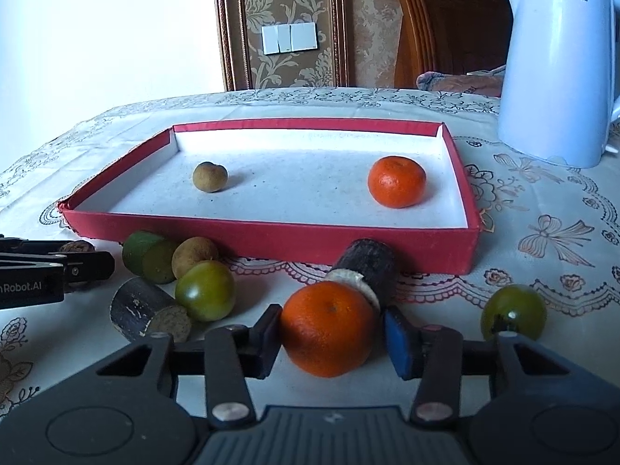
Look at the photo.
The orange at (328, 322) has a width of 35 millimetres.
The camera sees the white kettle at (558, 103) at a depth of 307 millimetres.
